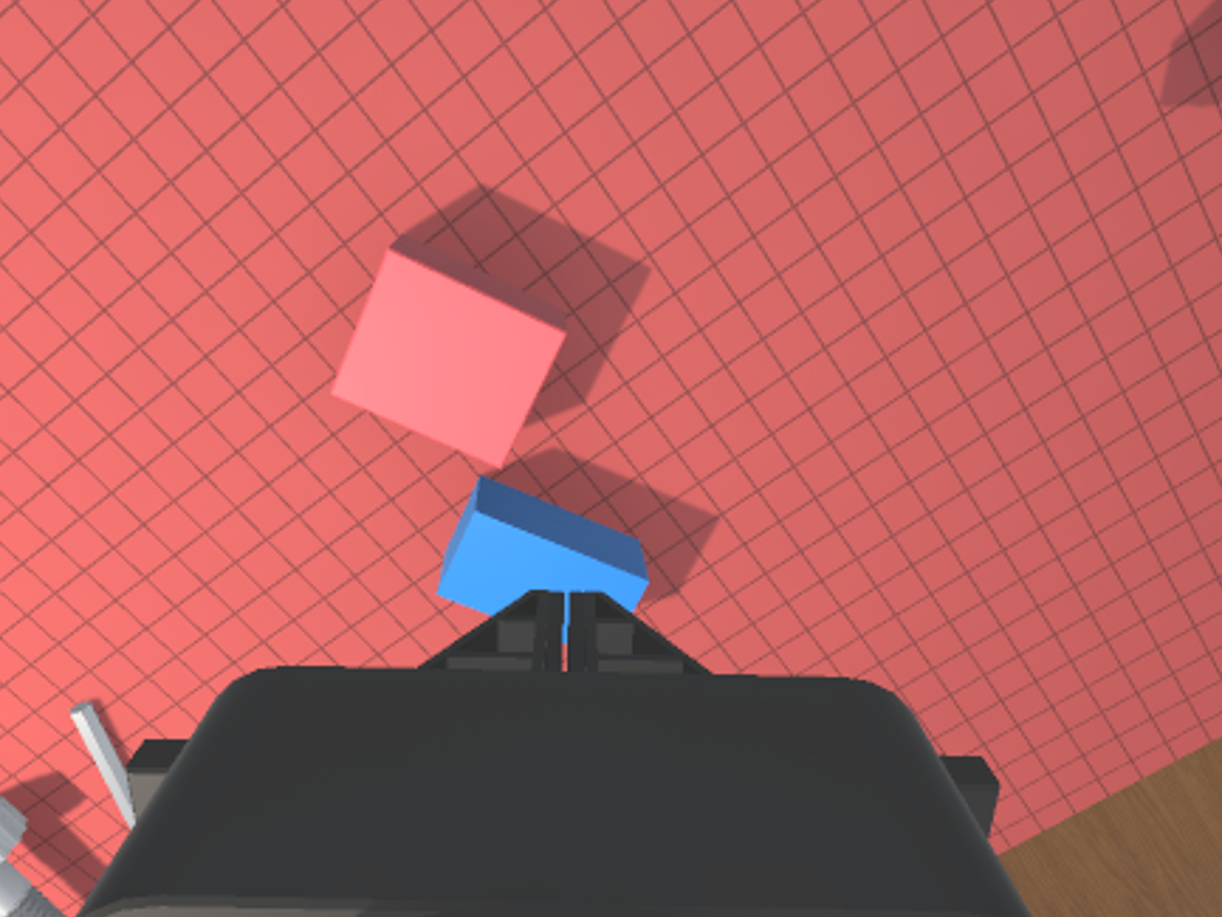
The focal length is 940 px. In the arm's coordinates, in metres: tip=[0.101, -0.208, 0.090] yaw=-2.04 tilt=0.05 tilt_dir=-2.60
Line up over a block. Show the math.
Block: pixel (450, 351)
Spot straight below the gripper: (549, 360)
Error right in the picture ≈ -0.030 m
Error up in the picture ≈ 0.011 m
Picture right, in the arm's axes = (cos(yaw), sin(yaw)) = (cos(-2.04), sin(-2.04)) = (-0.452, -0.892)
Picture up, in the arm's axes = (-sin(yaw), cos(yaw)) = (0.892, -0.452)
Move = error right × picture right + error up × picture up = -0.030 × (-0.452, -0.892) + 0.011 × (0.892, -0.452) = (0.023, 0.022) m
Target = tip + move = (0.101, -0.208) + (0.023, 0.022) = (0.124, -0.186) m
Length of the move = √(0.023² + 0.022²) = 0.032 m
Lined up already (within 0.02 m)? 0.032 ≥ 0.02, so no
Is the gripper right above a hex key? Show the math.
Hex key: pixel (105, 757)
Spot straight below the gripper: (549, 360)
Error right in the picture ≈ -0.170 m
Error up in the picture ≈ -0.154 m
Picture right, in the arm's axes = (cos(yaw), sin(yaw)) = (cos(-2.04), sin(-2.04)) = (-0.452, -0.892)
Picture up, in the arm's axes = (-sin(yaw), cos(yaw)) = (0.892, -0.452)
Move = error right × picture right + error up × picture up = -0.170 × (-0.452, -0.892) + (-0.154) × (0.892, -0.452) = (-0.061, 0.221) m
Target = tip + move = (0.101, -0.208) + (-0.061, 0.221) = (0.040, 0.013) m
Length of the move = √((-0.061)² + 0.221²) = 0.229 m
Lined up (within 0.02 m)? 0.229 ≥ 0.02, so no
